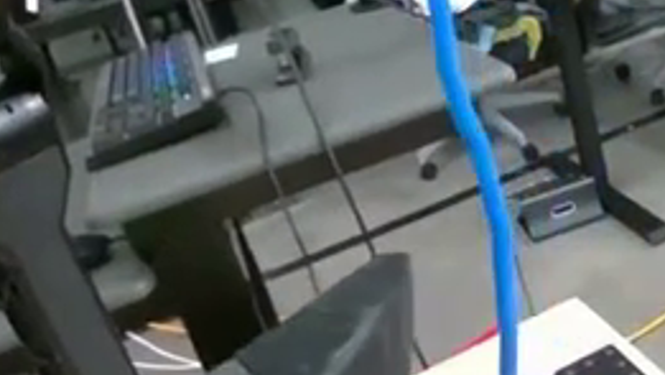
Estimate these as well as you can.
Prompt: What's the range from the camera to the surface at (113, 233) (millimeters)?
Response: Looks like 855 mm.

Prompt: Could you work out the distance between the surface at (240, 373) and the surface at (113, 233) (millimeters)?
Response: 805 mm or so.

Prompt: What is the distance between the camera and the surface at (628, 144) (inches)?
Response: Around 109.5 in.

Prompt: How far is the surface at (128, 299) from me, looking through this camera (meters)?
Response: Maybe 0.861 m.

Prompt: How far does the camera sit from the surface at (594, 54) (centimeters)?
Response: I'd say 344.0 cm.

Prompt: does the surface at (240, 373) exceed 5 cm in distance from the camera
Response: yes

